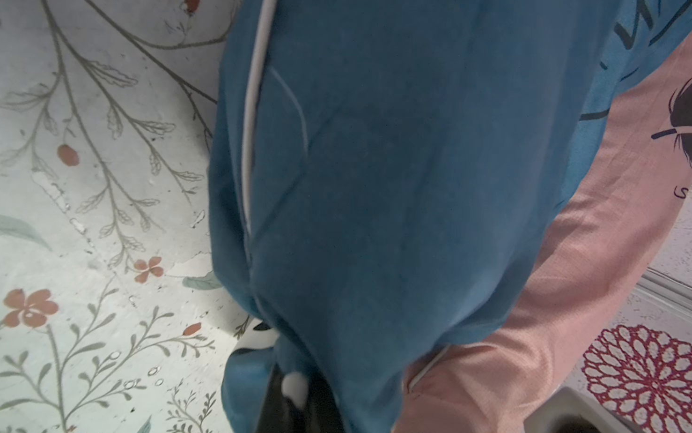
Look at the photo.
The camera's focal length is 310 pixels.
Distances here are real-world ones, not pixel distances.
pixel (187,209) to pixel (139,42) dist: 7 centimeters
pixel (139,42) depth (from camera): 10 centimeters
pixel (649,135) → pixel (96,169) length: 46 centimeters
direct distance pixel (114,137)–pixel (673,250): 82 centimeters
